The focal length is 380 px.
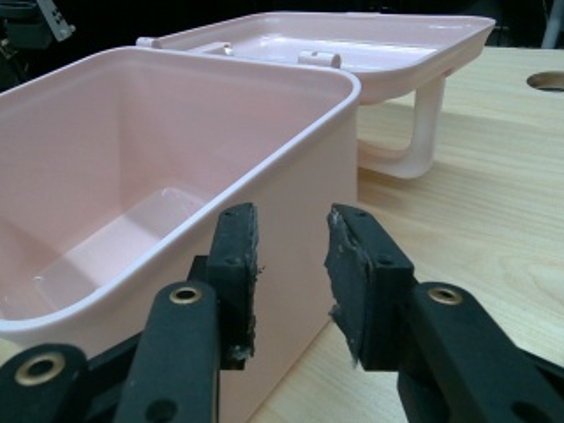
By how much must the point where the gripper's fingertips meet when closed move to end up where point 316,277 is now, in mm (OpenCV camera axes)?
(14, 25, 71)

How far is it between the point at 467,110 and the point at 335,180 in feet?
0.897

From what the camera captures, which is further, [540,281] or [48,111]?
[48,111]

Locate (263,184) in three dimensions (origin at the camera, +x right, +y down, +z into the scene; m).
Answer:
(-0.005, -0.008, 0.108)

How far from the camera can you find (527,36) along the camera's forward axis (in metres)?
1.811

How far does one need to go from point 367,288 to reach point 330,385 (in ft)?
0.451

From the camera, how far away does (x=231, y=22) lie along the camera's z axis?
36.1cm

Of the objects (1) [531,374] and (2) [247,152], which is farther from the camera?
(2) [247,152]

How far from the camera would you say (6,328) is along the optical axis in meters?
0.070

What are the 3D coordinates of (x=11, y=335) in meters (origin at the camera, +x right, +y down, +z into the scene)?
(-0.053, 0.024, 0.071)

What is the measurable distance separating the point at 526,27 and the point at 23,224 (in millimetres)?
2165

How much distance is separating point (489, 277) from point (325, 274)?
0.105 m

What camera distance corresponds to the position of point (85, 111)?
27.3 centimetres

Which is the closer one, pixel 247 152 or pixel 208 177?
pixel 247 152

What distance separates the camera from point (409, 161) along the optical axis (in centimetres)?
27.3

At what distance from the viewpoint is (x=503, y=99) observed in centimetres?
37.9

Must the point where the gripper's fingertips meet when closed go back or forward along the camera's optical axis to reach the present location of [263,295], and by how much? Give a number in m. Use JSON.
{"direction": "forward", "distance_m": 0.036}

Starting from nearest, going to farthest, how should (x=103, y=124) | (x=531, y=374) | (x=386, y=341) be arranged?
(x=531, y=374) < (x=386, y=341) < (x=103, y=124)

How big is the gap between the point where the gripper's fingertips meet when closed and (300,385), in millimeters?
116

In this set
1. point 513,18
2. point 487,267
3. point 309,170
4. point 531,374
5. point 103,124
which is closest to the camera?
point 531,374

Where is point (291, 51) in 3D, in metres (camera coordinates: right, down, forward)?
(0.008, -0.142, 0.341)

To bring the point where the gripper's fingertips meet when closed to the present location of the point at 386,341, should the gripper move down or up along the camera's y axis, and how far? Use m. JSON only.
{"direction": "down", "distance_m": 0.020}

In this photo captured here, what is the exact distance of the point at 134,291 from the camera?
0.263 ft

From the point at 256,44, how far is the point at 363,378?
30.6 cm

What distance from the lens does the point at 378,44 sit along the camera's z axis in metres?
0.316

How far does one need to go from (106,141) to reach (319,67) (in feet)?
0.633

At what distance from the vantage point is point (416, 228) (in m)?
0.267
